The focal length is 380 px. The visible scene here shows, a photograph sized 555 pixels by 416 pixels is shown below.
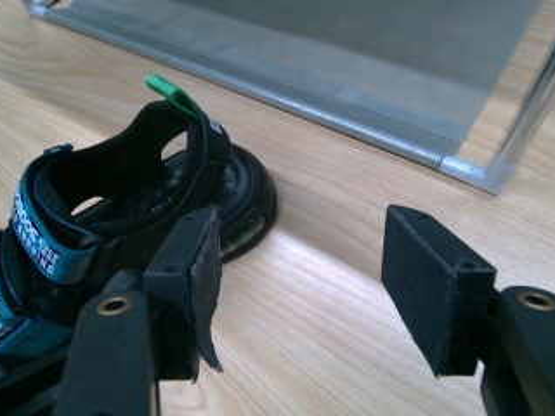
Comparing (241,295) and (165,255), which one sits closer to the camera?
(165,255)

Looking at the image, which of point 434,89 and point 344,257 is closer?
point 344,257

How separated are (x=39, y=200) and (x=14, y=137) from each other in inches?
8.07

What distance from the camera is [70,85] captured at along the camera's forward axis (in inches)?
12.97

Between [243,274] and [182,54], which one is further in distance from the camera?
[182,54]

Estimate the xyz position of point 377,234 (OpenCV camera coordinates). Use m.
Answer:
(0.057, 0.015, 0.216)

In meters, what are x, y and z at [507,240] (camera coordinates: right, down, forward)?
(0.124, 0.017, 0.205)

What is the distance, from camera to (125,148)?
19.0cm

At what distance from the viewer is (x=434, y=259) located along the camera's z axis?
7.7 centimetres

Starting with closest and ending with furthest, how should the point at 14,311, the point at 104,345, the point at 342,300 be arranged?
the point at 104,345, the point at 14,311, the point at 342,300

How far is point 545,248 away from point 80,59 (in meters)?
0.393

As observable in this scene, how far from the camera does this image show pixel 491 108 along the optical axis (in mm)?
255

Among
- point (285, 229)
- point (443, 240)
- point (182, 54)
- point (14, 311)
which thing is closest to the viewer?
point (443, 240)

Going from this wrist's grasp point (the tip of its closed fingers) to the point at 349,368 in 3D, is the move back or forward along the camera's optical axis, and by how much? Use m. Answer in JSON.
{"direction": "forward", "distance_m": 0.068}

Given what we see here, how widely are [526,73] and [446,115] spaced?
70 mm

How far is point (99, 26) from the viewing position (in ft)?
1.222

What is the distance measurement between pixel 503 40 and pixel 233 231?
0.839 ft

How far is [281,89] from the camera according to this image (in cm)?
28.7

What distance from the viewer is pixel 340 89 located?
283mm

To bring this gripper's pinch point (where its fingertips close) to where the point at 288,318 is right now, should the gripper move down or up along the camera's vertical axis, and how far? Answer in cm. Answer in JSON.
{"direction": "down", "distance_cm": 5.1}

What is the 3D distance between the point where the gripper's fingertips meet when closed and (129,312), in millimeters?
59

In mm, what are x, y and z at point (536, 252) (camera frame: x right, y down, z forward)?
(137, 23, 200)

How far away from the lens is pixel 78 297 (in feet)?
0.583

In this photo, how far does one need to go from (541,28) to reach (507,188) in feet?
0.521

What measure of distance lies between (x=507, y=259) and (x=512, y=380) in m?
0.158

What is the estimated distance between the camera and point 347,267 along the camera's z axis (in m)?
0.208

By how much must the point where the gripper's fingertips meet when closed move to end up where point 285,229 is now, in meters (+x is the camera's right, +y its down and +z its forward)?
(-0.002, 0.006, 0.113)
